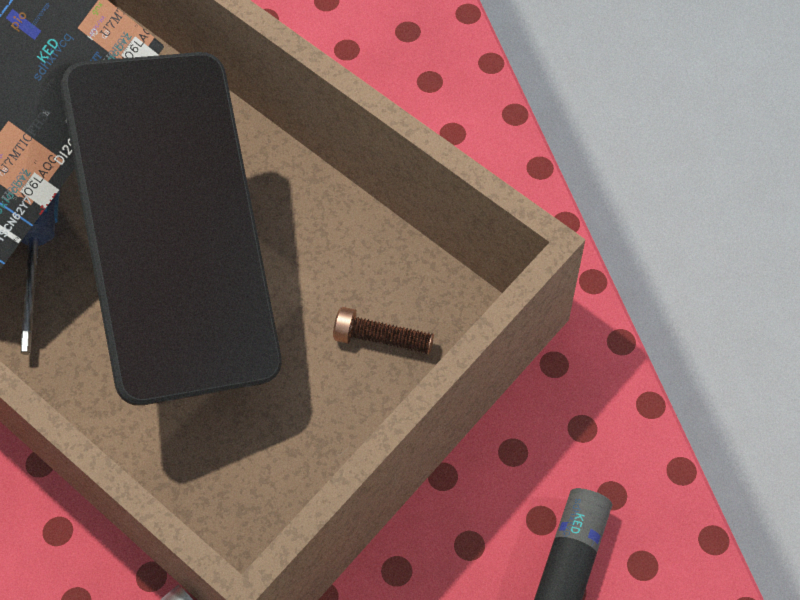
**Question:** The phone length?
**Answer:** 0.142 meters

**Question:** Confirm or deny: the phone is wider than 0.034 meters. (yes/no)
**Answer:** yes

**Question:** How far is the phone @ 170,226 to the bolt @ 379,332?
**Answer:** 0.104 meters

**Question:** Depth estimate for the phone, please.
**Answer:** 0.583 meters

